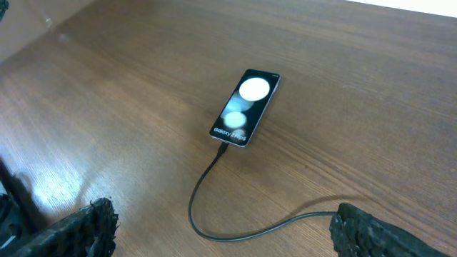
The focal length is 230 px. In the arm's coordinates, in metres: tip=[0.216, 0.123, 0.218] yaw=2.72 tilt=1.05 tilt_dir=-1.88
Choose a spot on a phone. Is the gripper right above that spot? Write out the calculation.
Phone: at (233, 128)
Where the gripper would land: below the picture
Offset right in the picture ≈ -0.032 m
Offset up in the picture ≈ 0.199 m
Picture right, in the arm's axes = (cos(yaw), sin(yaw)) = (cos(2.72), sin(2.72)) = (-0.912, 0.409)
Picture up, in the arm's axes = (-sin(yaw), cos(yaw)) = (-0.409, -0.912)
Move = offset right × picture right + offset up × picture up = -0.032 × (-0.912, 0.409) + 0.199 × (-0.409, -0.912) = (-0.052, -0.195) m
New position = tip + move = (0.216, 0.123) + (-0.052, -0.195) = (0.164, -0.072) m
Length of the move = √((-0.052)² + (-0.195)²) = 0.202 m
Lined up (within 0.02 m)? 0.202 ≥ 0.02, so no
